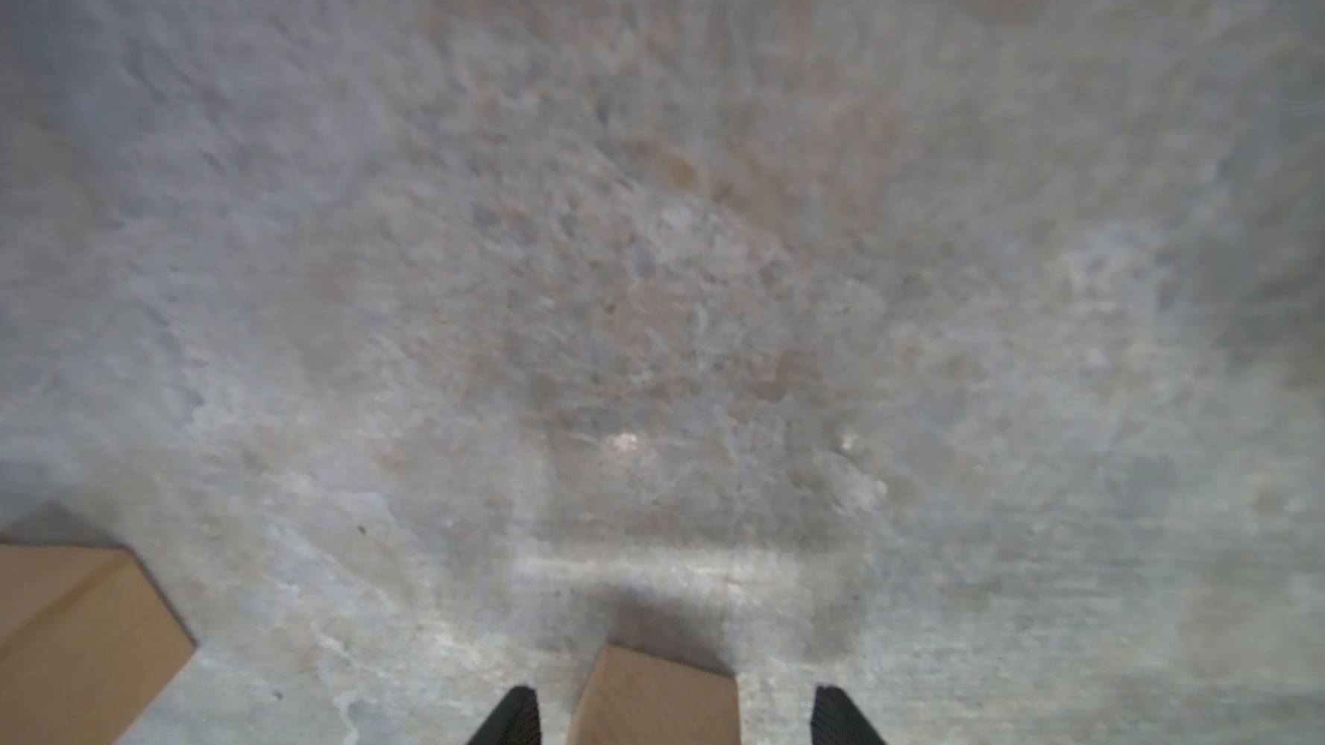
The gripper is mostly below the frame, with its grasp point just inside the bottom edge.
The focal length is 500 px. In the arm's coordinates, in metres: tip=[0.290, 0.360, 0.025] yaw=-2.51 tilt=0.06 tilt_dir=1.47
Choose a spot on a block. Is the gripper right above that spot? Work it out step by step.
Block: pixel (97, 646)
Spot straight below the gripper: (688, 713)
Offset right in the image ≈ -0.105 m
Offset up in the image ≈ 0.015 m
Image right, in the arm's axes = (cos(yaw), sin(yaw)) = (cos(-2.51), sin(-2.51)) = (-0.807, -0.590)
Image up, in the arm's axes = (-sin(yaw), cos(yaw)) = (0.590, -0.807)
Move = offset right × image right + offset up × image up = -0.105 × (-0.807, -0.590) + 0.015 × (0.590, -0.807) = (0.094, 0.050) m
Goal = tip + move = (0.290, 0.360) + (0.094, 0.050) = (0.384, 0.410) m
Distance to move = √(0.094² + 0.050²) = 0.106 m
Lined up (within 0.02 m)? 0.106 ≥ 0.02, so no
